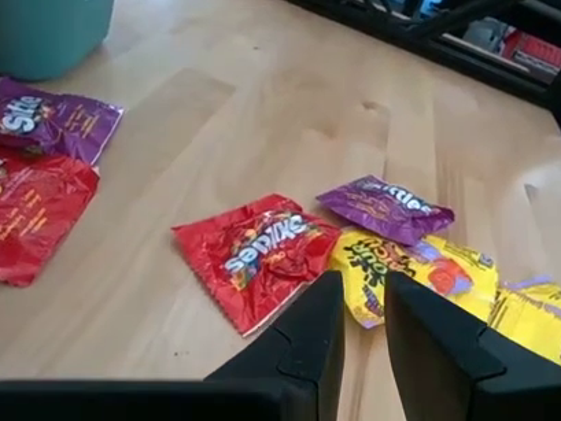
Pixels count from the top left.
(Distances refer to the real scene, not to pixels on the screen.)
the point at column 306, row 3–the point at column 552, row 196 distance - 40.4 cm
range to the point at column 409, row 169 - 36.5 cm
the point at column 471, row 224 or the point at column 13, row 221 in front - the point at column 13, row 221
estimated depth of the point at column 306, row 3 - 60.4 cm
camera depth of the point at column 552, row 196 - 40.1 cm
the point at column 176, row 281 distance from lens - 22.3 cm
